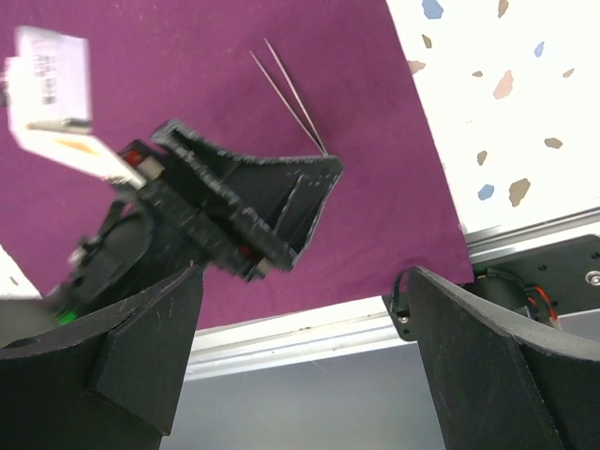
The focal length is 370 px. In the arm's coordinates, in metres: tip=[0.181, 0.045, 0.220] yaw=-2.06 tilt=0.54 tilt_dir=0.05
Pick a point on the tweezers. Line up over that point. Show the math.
Tweezers: at (313, 135)
Going straight down, the gripper lands at: (374, 159)
Offset right in the picture ≈ -0.057 m
Offset up in the picture ≈ 0.018 m
Picture right, in the arm's axes = (cos(yaw), sin(yaw)) = (cos(-2.06), sin(-2.06)) = (-0.470, -0.883)
Picture up, in the arm's axes = (-sin(yaw), cos(yaw)) = (0.883, -0.470)
Move = offset right * picture right + offset up * picture up = -0.057 * (-0.470, -0.883) + 0.018 * (0.883, -0.470) = (0.043, 0.042) m
Goal = tip + move = (0.181, 0.045) + (0.043, 0.042) = (0.224, 0.087) m
Length of the move = sqrt(0.043^2 + 0.042^2) = 0.060 m
Already lined up (within 0.02 m)? 0.060 >= 0.02, so no
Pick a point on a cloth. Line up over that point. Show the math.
Cloth: at (170, 60)
Going straight down, the gripper lands at: (374, 159)
Offset right in the picture ≈ -0.198 m
Offset up in the picture ≈ 0.083 m
Picture right, in the arm's axes = (cos(yaw), sin(yaw)) = (cos(-2.06), sin(-2.06)) = (-0.470, -0.883)
Picture up, in the arm's axes = (-sin(yaw), cos(yaw)) = (0.883, -0.470)
Move = offset right * picture right + offset up * picture up = -0.198 * (-0.470, -0.883) + 0.083 * (0.883, -0.470) = (0.166, 0.136) m
Goal = tip + move = (0.181, 0.045) + (0.166, 0.136) = (0.347, 0.181) m
Length of the move = sqrt(0.166^2 + 0.136^2) = 0.215 m
Already lined up (within 0.02 m)? 0.215 >= 0.02, so no
